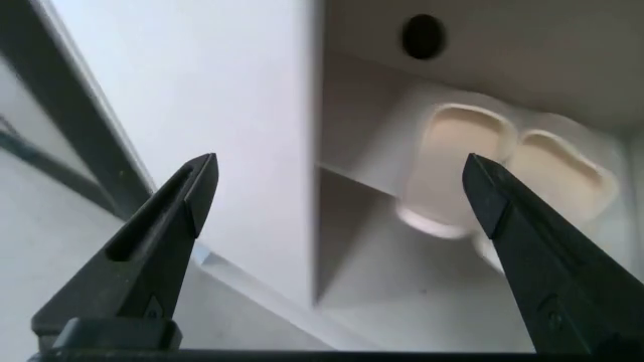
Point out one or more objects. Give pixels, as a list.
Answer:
- cream slippers (508, 166)

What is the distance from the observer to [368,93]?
397mm

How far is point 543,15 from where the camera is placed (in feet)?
1.038

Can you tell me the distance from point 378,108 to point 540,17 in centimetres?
17.8

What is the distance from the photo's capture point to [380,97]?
15.41 inches

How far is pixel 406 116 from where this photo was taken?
1.215 ft

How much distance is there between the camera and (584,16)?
0.304 m

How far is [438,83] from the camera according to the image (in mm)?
404

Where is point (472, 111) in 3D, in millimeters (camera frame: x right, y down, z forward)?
(150, -68, 323)

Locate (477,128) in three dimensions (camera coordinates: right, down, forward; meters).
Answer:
(0.154, -0.051, 0.323)

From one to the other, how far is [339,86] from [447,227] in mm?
223

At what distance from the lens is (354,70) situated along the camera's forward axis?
0.423 m

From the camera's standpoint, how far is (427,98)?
1.272ft
